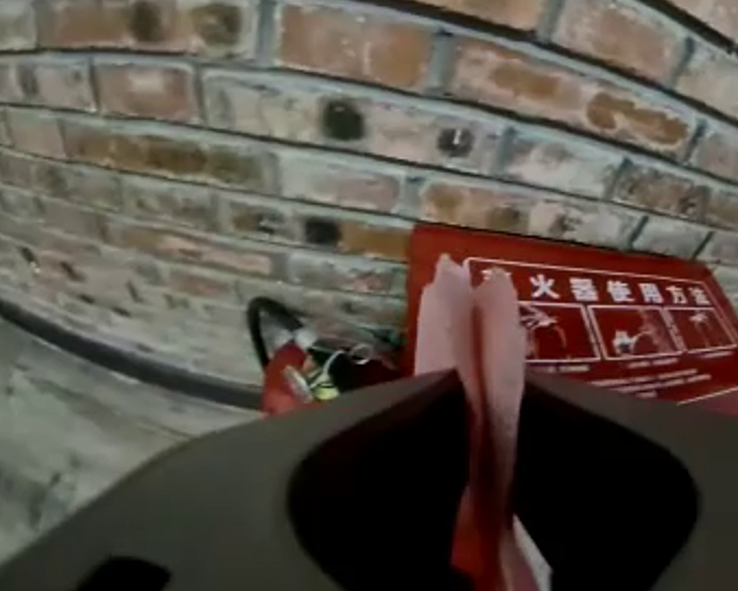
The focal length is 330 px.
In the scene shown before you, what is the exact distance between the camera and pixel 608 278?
24.2cm

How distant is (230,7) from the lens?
0.174 metres

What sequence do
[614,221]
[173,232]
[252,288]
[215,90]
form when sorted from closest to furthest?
1. [215,90]
2. [614,221]
3. [173,232]
4. [252,288]

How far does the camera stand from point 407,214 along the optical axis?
291 millimetres

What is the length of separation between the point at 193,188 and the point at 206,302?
0.186 metres

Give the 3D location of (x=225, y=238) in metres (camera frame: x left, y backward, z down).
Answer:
(0.151, -0.349, -0.054)

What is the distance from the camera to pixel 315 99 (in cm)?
21.9

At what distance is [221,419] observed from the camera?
71.4 centimetres

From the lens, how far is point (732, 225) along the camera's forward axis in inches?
9.32

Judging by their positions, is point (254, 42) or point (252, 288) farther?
point (252, 288)

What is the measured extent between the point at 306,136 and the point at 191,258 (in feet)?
0.737

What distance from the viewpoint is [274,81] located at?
0.213 m

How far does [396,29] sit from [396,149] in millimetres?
91

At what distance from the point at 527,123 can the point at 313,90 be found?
164 millimetres

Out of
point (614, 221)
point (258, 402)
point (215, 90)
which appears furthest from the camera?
point (258, 402)

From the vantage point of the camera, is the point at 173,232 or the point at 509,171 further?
the point at 173,232

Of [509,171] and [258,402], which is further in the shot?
[258,402]

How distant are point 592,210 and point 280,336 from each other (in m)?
0.427

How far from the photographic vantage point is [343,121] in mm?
230

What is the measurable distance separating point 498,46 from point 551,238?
0.643 ft

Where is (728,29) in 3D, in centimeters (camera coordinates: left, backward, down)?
(-26.4, -9.7, -19.2)

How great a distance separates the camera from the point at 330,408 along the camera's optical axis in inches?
3.36

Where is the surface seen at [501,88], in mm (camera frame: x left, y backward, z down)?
(-88, -188, -146)
